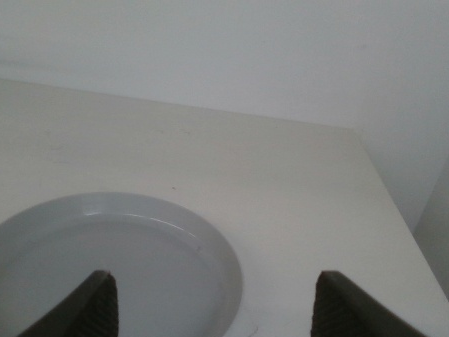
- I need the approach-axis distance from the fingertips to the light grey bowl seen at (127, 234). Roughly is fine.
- Around 23cm.
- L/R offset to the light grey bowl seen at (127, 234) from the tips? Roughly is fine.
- 6cm to the left.
